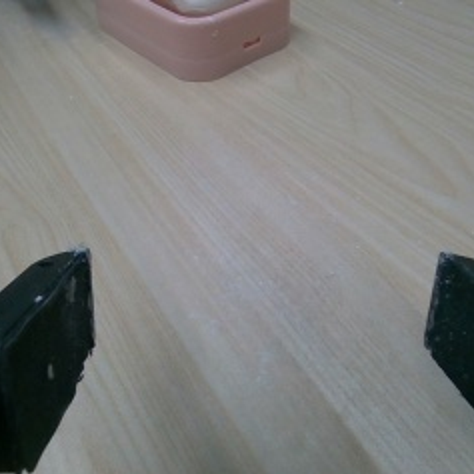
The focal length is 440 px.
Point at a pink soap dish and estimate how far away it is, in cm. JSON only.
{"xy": [201, 47], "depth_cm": 23.8}
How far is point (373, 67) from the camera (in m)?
0.25
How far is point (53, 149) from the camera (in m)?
0.22
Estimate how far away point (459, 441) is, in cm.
12.4
